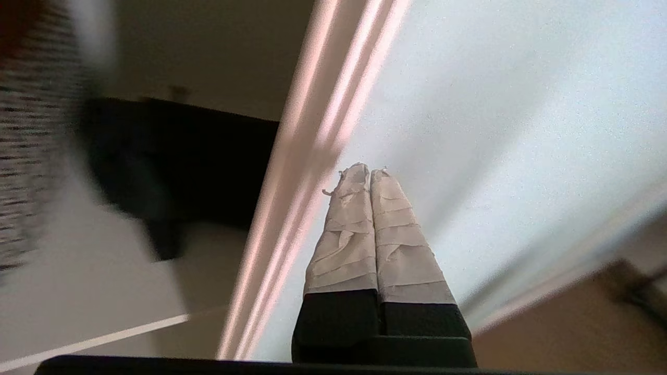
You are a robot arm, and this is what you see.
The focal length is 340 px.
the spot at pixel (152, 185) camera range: 410 millimetres.
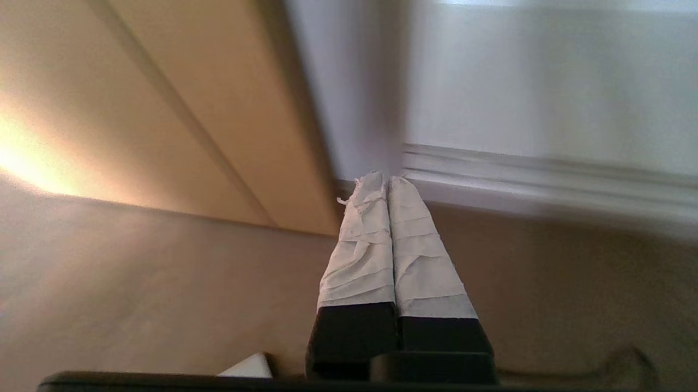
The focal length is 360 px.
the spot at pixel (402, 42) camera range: 462 millimetres.
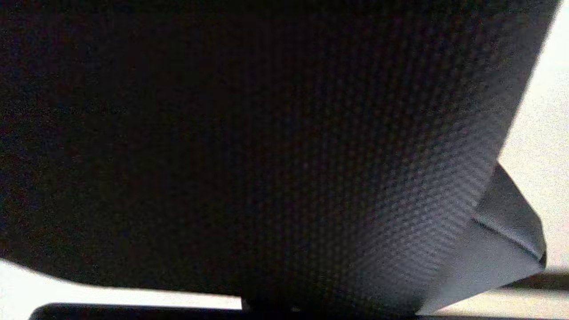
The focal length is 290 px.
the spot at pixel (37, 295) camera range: 417 millimetres.
